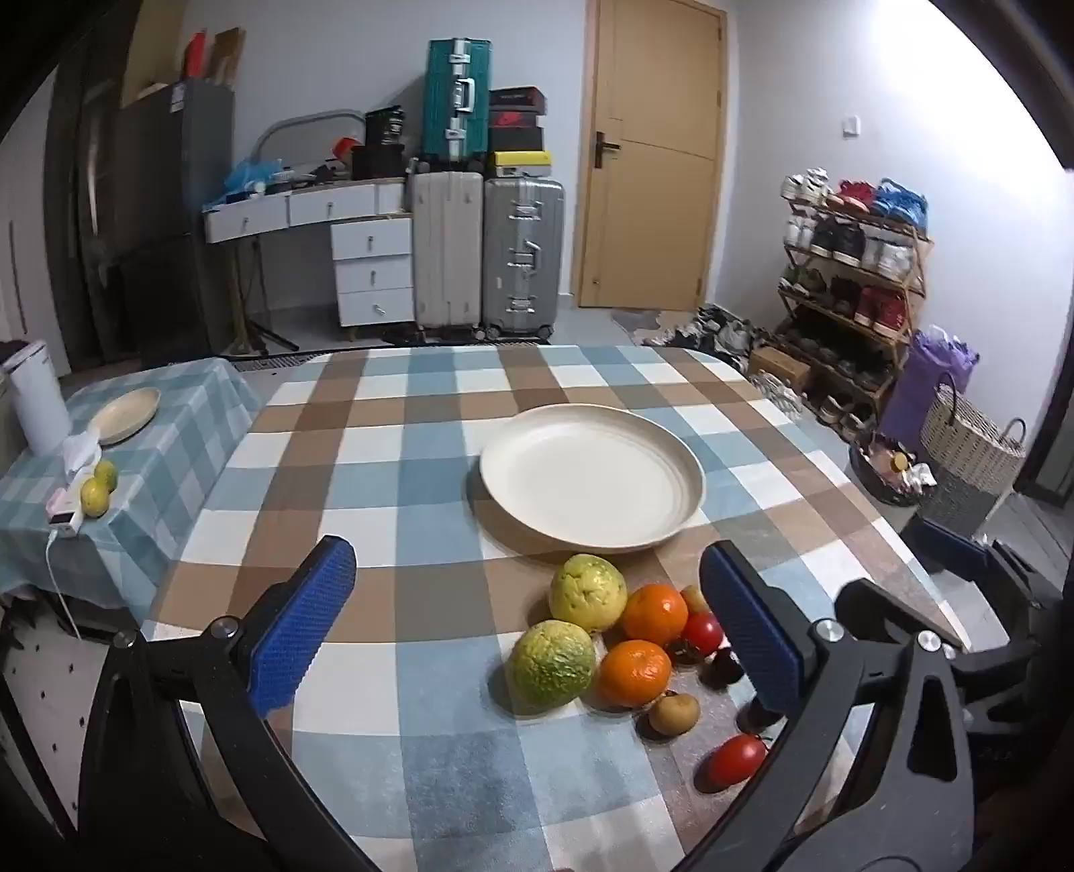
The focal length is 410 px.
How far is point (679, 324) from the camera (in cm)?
234.3
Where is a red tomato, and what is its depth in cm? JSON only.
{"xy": [703, 634], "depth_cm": 21.2}
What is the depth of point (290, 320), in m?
2.002
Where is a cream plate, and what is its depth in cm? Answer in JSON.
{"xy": [591, 476], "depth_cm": 37.8}
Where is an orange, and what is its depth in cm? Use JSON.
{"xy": [636, 670], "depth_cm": 18.8}
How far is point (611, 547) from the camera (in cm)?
27.4
